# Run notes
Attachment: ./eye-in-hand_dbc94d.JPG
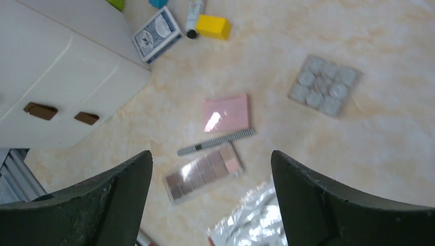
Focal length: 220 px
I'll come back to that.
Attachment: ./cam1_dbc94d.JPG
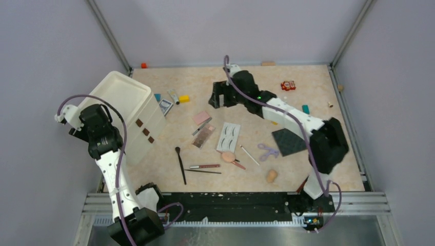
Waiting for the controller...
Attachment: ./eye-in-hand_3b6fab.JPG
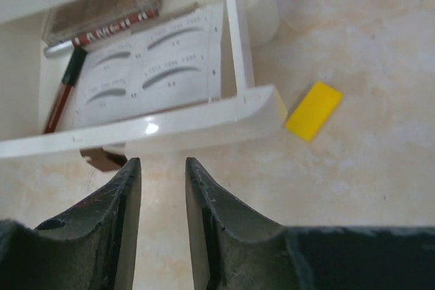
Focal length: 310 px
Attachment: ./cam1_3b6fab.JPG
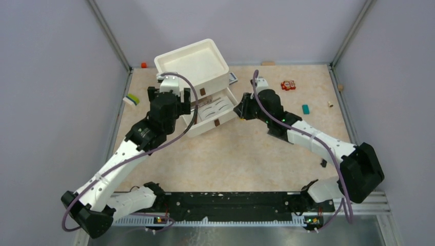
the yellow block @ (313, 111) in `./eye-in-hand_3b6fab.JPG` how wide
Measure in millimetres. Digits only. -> 28
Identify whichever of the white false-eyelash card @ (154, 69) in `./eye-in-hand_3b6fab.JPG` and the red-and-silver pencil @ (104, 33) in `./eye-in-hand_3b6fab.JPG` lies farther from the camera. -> red-and-silver pencil
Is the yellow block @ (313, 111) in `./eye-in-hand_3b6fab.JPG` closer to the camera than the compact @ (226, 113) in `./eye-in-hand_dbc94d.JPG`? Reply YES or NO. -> YES
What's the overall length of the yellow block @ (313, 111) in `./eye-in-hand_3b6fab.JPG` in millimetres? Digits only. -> 52
